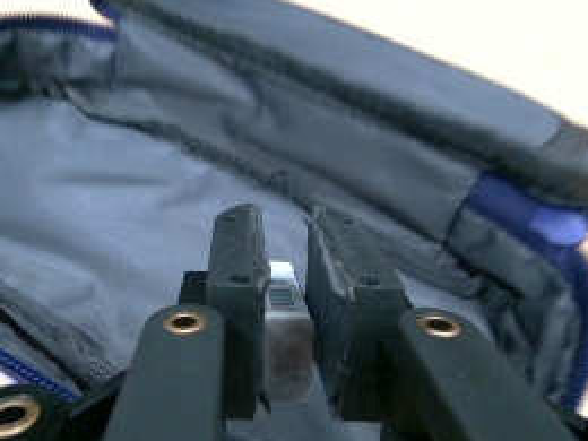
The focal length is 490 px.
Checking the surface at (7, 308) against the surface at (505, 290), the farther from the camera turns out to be the surface at (505, 290).
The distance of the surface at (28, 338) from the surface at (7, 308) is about 1 cm.
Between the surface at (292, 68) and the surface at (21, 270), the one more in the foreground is the surface at (21, 270).
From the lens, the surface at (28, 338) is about 12 cm away.
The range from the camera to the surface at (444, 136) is 14 cm.
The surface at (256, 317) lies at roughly 8 cm from the camera.
